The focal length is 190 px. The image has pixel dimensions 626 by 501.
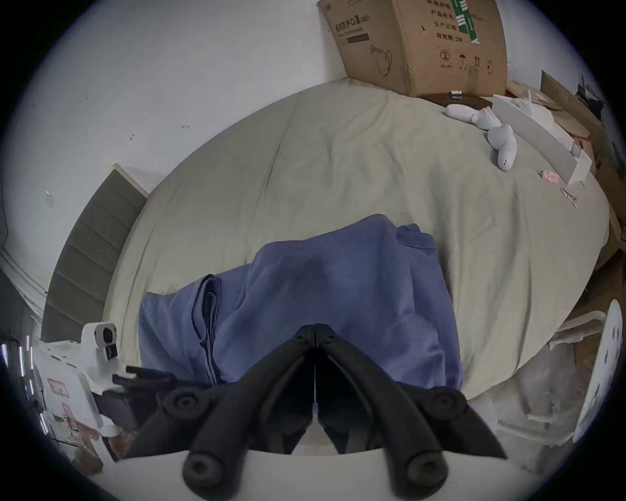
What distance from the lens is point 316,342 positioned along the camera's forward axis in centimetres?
8.6

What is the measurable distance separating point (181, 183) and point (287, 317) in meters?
0.745

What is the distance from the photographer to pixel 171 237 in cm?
37.9

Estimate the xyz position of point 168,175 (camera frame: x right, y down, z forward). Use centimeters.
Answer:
(-91.6, -47.9, 87.7)

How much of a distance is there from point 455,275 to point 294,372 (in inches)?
6.45

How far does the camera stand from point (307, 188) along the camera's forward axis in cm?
27.1

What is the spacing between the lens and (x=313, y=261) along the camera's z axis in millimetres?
166

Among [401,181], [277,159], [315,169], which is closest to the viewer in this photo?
[401,181]

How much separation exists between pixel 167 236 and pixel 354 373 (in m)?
0.531

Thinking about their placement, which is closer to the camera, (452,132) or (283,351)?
(283,351)

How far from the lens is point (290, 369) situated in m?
0.065

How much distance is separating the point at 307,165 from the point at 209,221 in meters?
0.220

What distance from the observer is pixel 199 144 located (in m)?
0.849

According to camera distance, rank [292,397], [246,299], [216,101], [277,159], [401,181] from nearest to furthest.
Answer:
[292,397], [246,299], [401,181], [277,159], [216,101]

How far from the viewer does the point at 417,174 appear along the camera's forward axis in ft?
0.704

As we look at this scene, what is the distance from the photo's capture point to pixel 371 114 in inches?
13.33

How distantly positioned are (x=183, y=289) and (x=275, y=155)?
1.047ft

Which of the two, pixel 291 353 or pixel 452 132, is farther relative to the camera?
pixel 452 132

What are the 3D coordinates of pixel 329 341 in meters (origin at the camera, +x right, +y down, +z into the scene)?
(0.008, 0.044, 0.082)

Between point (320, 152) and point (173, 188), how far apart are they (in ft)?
2.232

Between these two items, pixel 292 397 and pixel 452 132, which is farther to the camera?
pixel 452 132

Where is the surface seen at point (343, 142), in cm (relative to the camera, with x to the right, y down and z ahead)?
(5.6, -20.3, 30.6)

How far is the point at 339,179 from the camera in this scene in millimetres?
257
